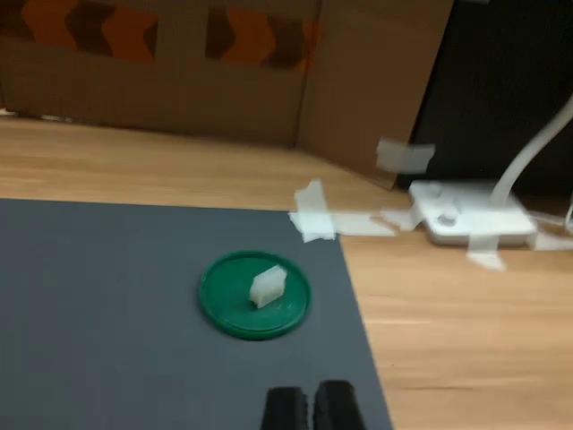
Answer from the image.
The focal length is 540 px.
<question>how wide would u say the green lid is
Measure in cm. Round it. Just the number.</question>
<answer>9</answer>
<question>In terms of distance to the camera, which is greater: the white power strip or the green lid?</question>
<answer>white power strip</answer>
